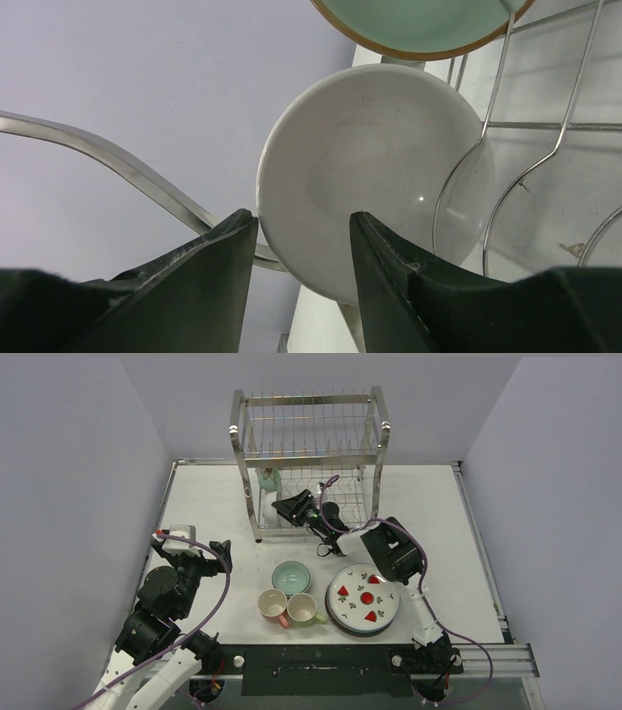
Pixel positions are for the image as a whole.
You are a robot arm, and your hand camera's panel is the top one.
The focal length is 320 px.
the glossy white bowl near (366, 162) z distance from camera (centimeters): 16.1
TCP lateral offset to the glossy white bowl near (366, 162) (centimeters; use signs: + is left): -3.3
